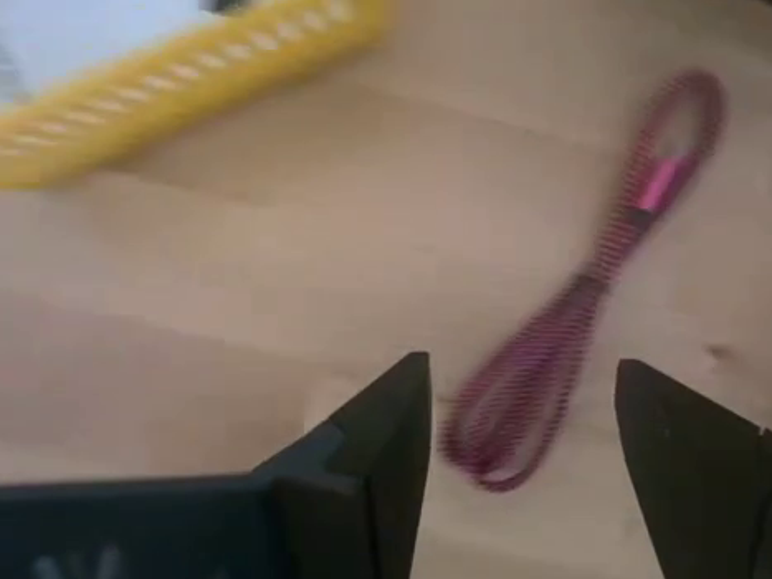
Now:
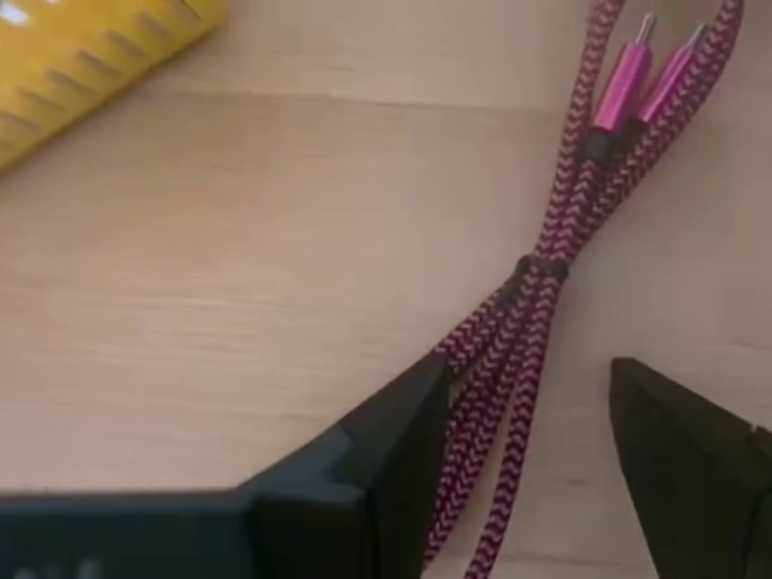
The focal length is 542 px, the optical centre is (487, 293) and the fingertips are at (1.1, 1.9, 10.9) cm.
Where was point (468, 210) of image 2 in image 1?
[538, 205]
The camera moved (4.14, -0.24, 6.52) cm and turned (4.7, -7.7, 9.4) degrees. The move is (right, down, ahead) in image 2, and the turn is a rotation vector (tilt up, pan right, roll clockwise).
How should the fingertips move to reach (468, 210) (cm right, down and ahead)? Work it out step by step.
Same point in image 1: (538, 205)
Lens distortion: small
Without the rotation = (538, 205) rotated by (-4.7, 7.7, -9.4) degrees = (600, 235)
Shift in x = 600 − 468 = 132 px
Pixels from centre = 600 − 487 = 113 px
Depth = (focal length × move right − pixels from centre × move ahead) ÷ shift = (542 × 4.14 − 113 × 6.52) ÷ 132 = (2243.88 − 736.76) ÷ 132 = 1507.12 ÷ 132 = 11.4 cm
Right of the camera = (x − centre x) × depth ÷ focal length = (468 − 487) × 11.4 ÷ 542 = -0.4 cm
Down from the camera = (y − centre y) × depth ÷ focal length = (210 − 293) × 11.4 ÷ 542 = -1.7 cm
From the fingertips = (right, down, depth) − fingertips = (-0.4, -1.7, 11.4) − (1.1, 1.9, 10.9) = (-1.5, -3.6, 0.5) cm
Between the fingers? no
